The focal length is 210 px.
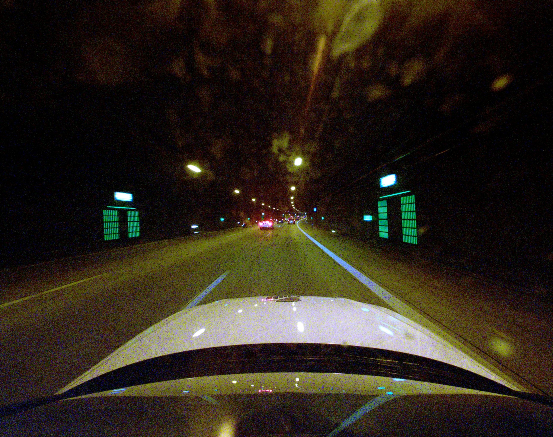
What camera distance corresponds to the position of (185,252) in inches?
372

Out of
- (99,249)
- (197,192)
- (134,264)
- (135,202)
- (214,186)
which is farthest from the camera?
(197,192)

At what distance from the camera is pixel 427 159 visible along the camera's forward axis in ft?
25.6

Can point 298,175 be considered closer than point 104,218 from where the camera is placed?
No

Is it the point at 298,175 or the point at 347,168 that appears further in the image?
the point at 298,175

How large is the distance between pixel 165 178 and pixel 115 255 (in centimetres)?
902

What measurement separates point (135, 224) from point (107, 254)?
20.1ft

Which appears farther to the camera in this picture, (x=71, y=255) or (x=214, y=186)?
(x=214, y=186)

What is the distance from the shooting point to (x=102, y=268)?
20.9ft

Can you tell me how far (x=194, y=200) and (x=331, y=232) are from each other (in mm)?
15825

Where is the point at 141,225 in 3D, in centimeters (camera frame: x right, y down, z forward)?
(-1016, 58, 1519)

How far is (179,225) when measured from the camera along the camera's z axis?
66.8ft

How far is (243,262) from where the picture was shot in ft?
23.6

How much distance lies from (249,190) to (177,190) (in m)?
7.80

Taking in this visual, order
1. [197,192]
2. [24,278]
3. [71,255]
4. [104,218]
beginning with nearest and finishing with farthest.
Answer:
[24,278]
[71,255]
[104,218]
[197,192]

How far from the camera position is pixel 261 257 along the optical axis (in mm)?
8072

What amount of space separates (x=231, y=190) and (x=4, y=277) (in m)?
19.6

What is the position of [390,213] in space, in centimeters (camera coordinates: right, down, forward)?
(622, -22, 1164)

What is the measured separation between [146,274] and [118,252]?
5285mm

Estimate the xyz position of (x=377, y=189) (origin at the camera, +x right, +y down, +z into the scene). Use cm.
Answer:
(584, -165, 1249)

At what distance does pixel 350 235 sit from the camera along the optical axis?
52.9 feet

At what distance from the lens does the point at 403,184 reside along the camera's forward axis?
9.64 m

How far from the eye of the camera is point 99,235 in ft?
38.1
